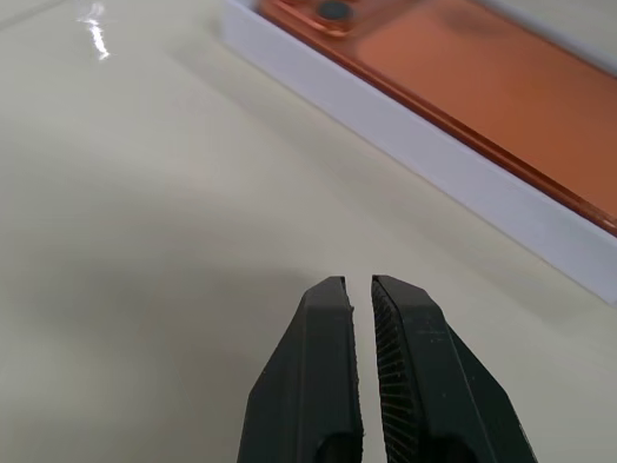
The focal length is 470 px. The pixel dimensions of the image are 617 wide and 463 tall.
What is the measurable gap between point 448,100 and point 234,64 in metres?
0.087

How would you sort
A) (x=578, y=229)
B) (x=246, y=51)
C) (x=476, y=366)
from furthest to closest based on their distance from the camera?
(x=246, y=51)
(x=578, y=229)
(x=476, y=366)

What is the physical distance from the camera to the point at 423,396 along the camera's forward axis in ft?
0.201

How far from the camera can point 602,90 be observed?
0.174 meters

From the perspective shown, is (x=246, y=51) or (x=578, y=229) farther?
(x=246, y=51)

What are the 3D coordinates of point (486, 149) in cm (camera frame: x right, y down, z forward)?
(5.7, -2.6, 14.9)

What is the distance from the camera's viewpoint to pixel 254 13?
0.179 m

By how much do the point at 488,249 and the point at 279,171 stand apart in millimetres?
75

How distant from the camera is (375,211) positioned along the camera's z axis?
0.157 meters

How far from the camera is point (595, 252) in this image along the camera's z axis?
0.453 ft

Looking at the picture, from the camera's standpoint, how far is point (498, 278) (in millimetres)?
148

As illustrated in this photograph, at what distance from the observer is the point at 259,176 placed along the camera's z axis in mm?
159

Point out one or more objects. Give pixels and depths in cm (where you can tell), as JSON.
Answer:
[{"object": "white box", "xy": [492, 197], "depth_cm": 15.2}, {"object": "phone", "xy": [503, 97]}]

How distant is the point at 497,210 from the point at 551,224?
0.017m

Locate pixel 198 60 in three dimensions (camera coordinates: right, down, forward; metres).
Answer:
(-0.044, -0.069, 0.189)

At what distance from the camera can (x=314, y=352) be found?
6.7 centimetres

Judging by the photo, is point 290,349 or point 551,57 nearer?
point 290,349

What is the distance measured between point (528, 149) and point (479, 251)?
3.6 centimetres
